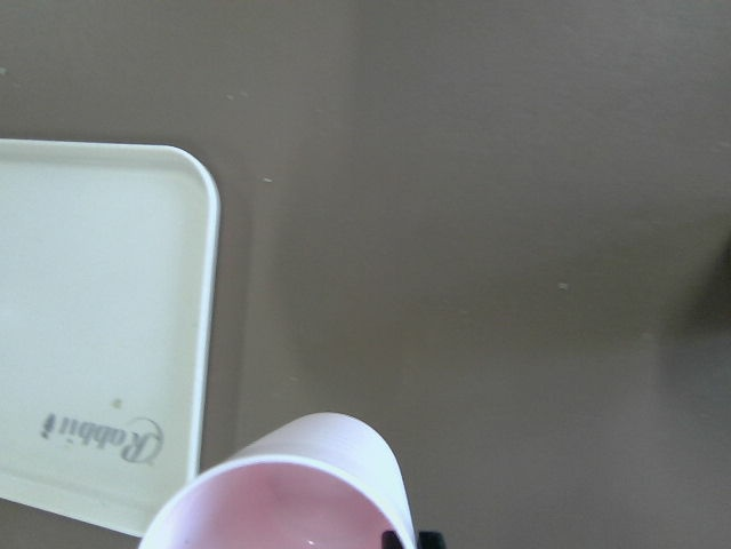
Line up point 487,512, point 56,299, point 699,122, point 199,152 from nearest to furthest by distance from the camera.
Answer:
1. point 699,122
2. point 487,512
3. point 199,152
4. point 56,299

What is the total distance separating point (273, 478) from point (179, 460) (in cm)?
12.4

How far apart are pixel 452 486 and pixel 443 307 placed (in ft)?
0.293

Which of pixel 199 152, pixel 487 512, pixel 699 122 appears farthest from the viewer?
pixel 199 152

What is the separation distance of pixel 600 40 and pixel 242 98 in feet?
0.615

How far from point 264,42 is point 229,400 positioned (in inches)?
7.94

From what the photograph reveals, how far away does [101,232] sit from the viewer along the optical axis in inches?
12.67

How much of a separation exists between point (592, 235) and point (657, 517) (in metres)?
0.132

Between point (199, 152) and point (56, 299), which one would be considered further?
point (56, 299)

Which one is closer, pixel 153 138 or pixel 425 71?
pixel 425 71

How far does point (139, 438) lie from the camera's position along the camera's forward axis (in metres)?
0.312

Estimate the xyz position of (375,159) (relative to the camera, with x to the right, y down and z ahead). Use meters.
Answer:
(0.004, -0.059, 0.277)

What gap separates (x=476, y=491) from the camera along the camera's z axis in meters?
0.260

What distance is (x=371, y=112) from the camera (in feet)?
0.913

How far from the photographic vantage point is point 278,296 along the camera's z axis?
0.954 feet

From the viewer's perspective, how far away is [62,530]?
0.328 m

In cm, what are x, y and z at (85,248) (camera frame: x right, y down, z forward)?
(-17.3, -1.5, 32.5)

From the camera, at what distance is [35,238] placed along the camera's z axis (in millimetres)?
336

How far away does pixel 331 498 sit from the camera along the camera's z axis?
0.214 meters

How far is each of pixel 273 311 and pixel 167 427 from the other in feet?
0.312

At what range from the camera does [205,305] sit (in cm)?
30.0

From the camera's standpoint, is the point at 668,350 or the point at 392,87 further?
the point at 392,87

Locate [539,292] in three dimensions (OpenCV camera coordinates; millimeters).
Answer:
(83, 9, 254)
